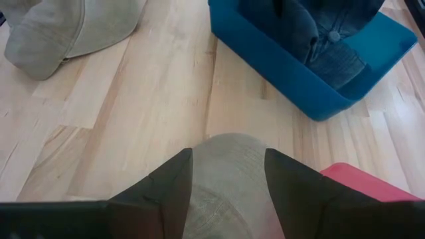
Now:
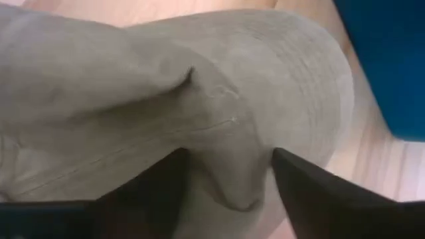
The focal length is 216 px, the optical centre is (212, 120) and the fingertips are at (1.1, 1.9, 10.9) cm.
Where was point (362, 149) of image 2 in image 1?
[295, 132]
